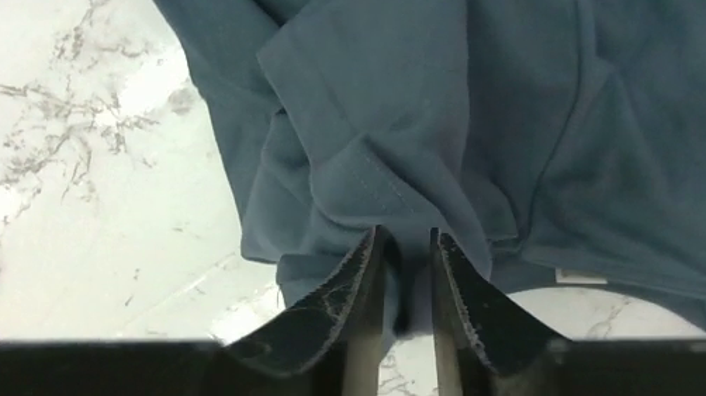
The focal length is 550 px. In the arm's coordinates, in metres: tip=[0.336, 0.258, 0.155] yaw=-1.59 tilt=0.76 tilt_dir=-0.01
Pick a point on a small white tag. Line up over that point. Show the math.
Small white tag: at (563, 277)
Spot straight below the gripper: (405, 238)
Offset right in the image ≈ 0.080 m
Offset up in the image ≈ -0.046 m
Image right, in the arm's axes = (cos(yaw), sin(yaw)) = (cos(-1.59), sin(-1.59)) = (-0.019, -1.000)
Image up, in the arm's axes = (-sin(yaw), cos(yaw)) = (1.000, -0.019)
Move = offset right × image right + offset up × image up = 0.080 × (-0.019, -1.000) + (-0.046) × (1.000, -0.019) = (-0.048, -0.079) m
New position = tip + move = (0.336, 0.258) + (-0.048, -0.079) = (0.288, 0.179) m
Distance to move = √((-0.048)² + (-0.079)²) = 0.092 m
Lined up already (within 0.02 m)? 0.092 ≥ 0.02, so no
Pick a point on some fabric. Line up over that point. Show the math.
Fabric: at (497, 41)
Spot straight below the gripper: (405, 238)
Offset right in the image ≈ 0.037 m
Offset up in the image ≈ 0.066 m
Image right, in the arm's axes = (cos(yaw), sin(yaw)) = (cos(-1.59), sin(-1.59)) = (-0.019, -1.000)
Image up, in the arm's axes = (-sin(yaw), cos(yaw)) = (1.000, -0.019)
Move = offset right × image right + offset up × image up = 0.037 × (-0.019, -1.000) + 0.066 × (1.000, -0.019) = (0.065, -0.038) m
New position = tip + move = (0.336, 0.258) + (0.065, -0.038) = (0.401, 0.220) m
Distance to move = √(0.065² + (-0.038)²) = 0.075 m
Lined up already (within 0.02 m)? 0.075 ≥ 0.02, so no
